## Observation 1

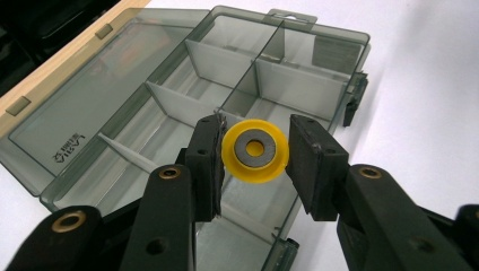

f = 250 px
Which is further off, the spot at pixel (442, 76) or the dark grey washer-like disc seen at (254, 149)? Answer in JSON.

{"value": "spot at pixel (442, 76)"}

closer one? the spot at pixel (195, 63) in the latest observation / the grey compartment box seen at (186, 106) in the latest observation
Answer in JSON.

{"value": "grey compartment box seen at (186, 106) in the latest observation"}

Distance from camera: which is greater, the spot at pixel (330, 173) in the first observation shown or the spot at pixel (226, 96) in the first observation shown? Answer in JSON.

{"value": "spot at pixel (226, 96) in the first observation shown"}

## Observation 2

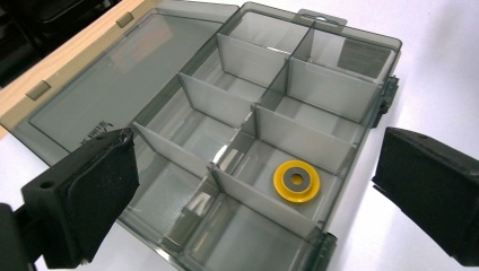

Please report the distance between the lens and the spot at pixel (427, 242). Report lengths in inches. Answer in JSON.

{"value_in": 5.6}

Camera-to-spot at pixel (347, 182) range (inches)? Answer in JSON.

{"value_in": 5.0}

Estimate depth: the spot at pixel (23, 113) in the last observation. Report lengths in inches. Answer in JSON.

{"value_in": 8.9}

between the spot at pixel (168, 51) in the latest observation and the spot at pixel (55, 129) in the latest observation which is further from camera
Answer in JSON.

{"value": "spot at pixel (168, 51) in the latest observation"}

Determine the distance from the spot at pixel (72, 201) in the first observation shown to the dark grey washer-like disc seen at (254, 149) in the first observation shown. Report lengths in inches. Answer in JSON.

{"value_in": 6.4}

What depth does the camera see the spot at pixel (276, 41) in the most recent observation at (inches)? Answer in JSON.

{"value_in": 8.9}

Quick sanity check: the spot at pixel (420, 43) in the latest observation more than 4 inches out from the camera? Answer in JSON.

{"value": true}

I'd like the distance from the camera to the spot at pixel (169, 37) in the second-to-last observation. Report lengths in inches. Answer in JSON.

{"value_in": 10.6}

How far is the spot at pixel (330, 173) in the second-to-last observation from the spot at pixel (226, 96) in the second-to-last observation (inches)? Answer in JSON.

{"value_in": 5.9}

